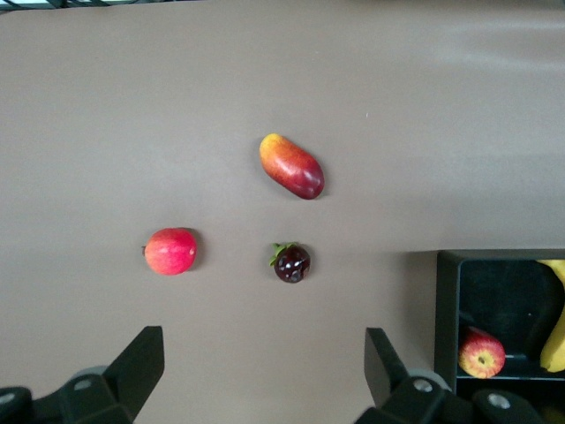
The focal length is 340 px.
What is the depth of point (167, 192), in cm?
58.9
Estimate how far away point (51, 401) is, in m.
0.103
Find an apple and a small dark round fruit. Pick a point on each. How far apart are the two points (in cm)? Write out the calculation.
Apple: pixel (481, 353), depth ≈ 50.5 cm
Small dark round fruit: pixel (291, 262), depth ≈ 53.4 cm
Offset across the image ≈ 31.2 cm
Depth offset = 53.4 - 50.5 = 2.9 cm
Total distance = √(offset across the image² + depth offset²) = √(31.2² + 2.9²) = 31.3 cm
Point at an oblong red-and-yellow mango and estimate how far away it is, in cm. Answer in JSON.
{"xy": [292, 166], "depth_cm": 51.4}
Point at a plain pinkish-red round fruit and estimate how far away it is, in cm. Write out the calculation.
Position in the image: (170, 251)
Opposite edges: (142, 251), (197, 251)
Size in pixels = 197 - 142 = 55 px
Real size ≈ 8.5 cm
Depth = focal length × real size / size in pixels = 340 × 8.5 / 55 = 52.5 cm
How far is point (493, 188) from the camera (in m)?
0.551
